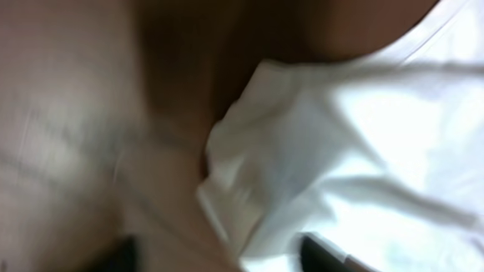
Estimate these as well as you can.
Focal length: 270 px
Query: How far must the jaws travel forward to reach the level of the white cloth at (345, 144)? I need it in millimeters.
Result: Something like 120 millimeters.
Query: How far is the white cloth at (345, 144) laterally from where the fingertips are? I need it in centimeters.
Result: Roughly 9.9 centimeters right for the white cloth at (345, 144).
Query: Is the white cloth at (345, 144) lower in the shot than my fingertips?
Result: No.
